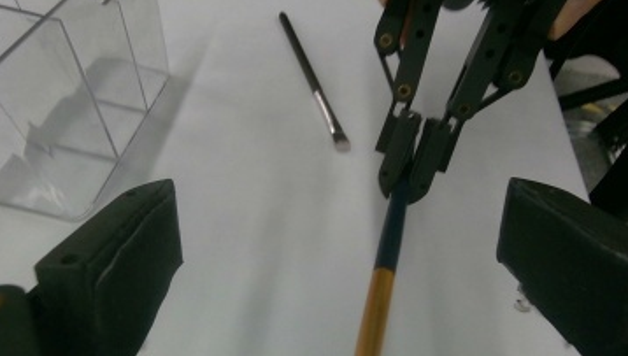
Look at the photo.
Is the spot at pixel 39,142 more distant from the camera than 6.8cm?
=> Yes
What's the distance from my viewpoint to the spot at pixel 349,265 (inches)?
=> 8.3in
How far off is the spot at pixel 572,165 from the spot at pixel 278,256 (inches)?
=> 9.1in
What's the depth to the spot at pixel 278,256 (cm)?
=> 20.6cm
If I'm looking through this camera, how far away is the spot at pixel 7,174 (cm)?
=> 16.9cm
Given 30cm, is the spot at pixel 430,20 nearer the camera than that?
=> Yes
